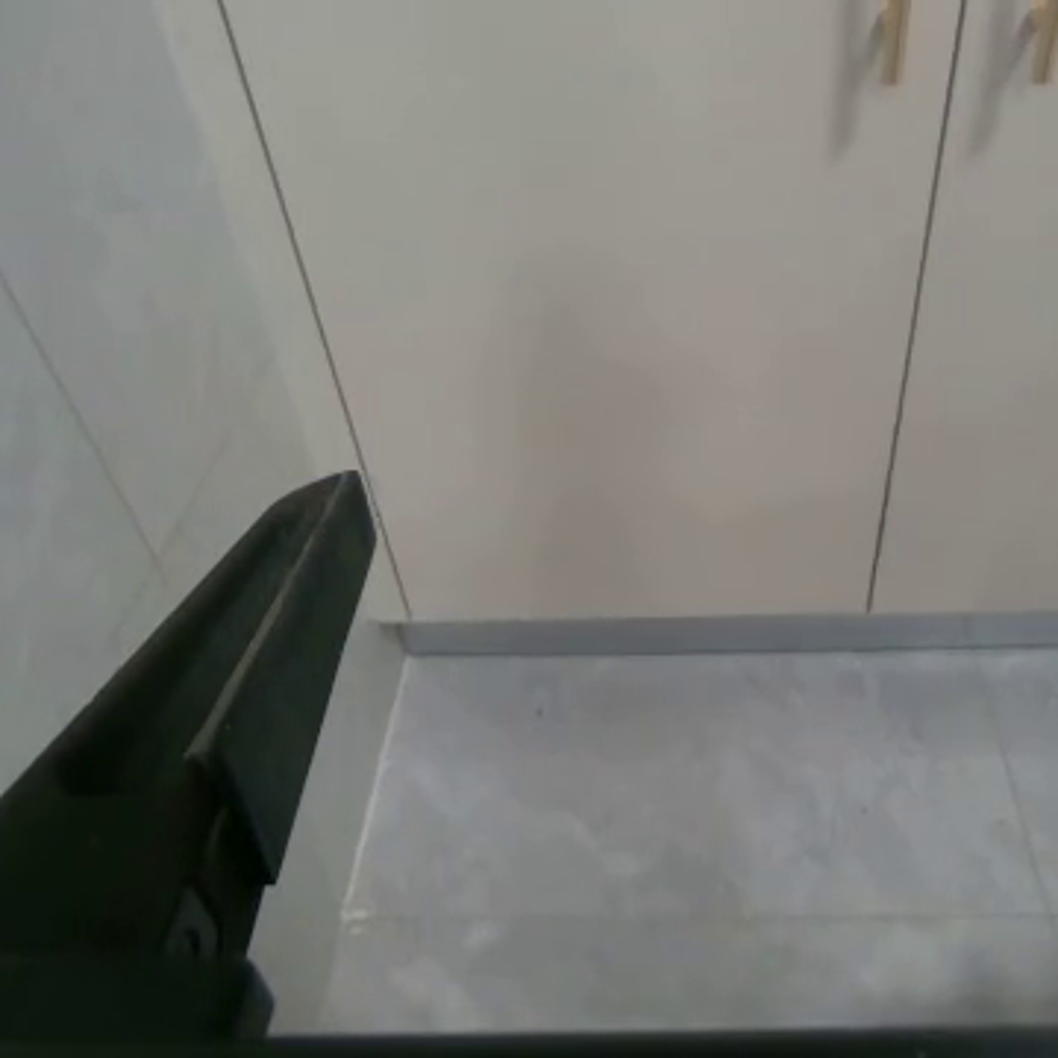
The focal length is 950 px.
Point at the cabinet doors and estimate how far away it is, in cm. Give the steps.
Pixel: (603, 295)
Endpoints: (321, 310), (909, 310)
Apparent size = 909 − 321 = 588 px
Real size ≈ 39.3 cm
Distance = focal length × real size / apparent size = 950 × 39.3 / 588 = 63.5 cm
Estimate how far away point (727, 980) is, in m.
0.726
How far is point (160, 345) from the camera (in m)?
0.543
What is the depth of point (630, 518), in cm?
75.9
